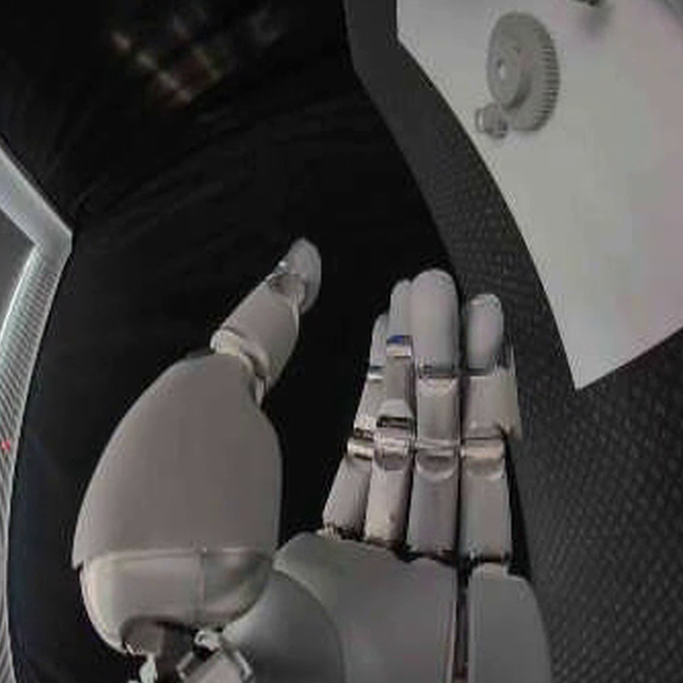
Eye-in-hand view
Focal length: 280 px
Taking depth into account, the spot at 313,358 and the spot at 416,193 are 0.59 m apart.
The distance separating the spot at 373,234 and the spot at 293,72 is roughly 0.98 m.
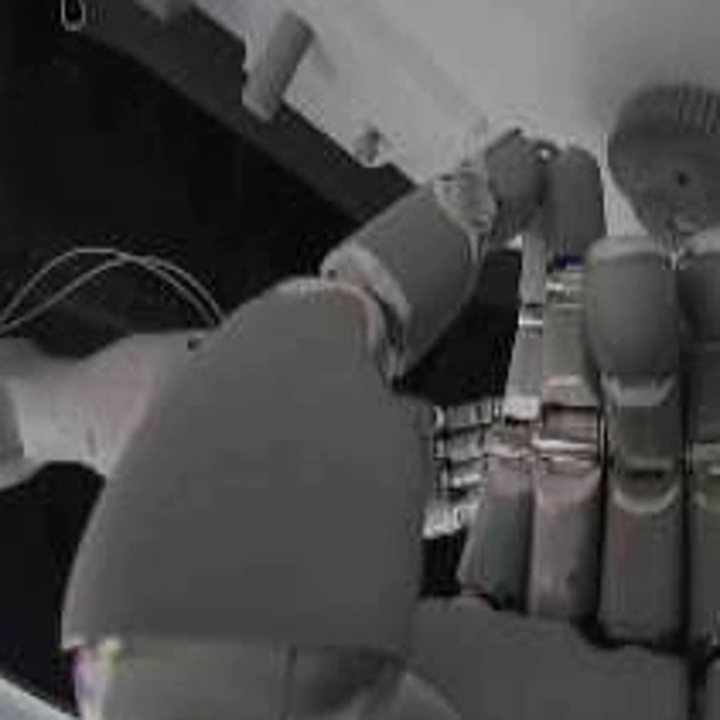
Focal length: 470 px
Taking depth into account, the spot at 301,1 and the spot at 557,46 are 0.10 m apart.
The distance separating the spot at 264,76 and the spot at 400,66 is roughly 0.05 m.
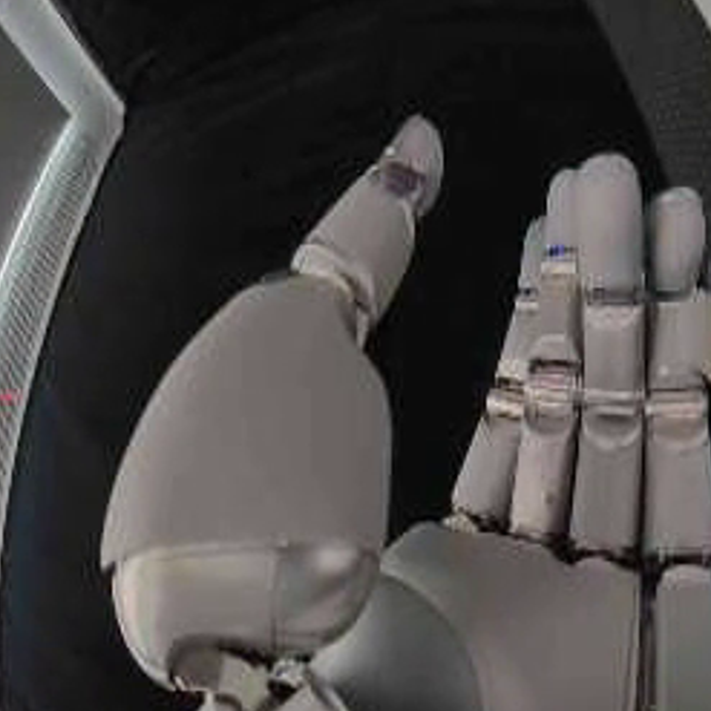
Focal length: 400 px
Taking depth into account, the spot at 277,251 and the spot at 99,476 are 0.86 m apart.
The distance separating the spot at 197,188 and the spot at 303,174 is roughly 0.47 m.
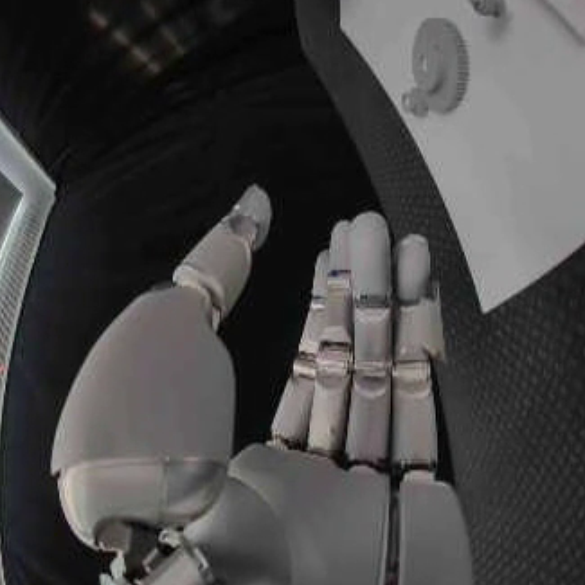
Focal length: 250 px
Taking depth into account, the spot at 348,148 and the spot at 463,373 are 0.90 m apart.
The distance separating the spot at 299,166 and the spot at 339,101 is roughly 0.55 m.
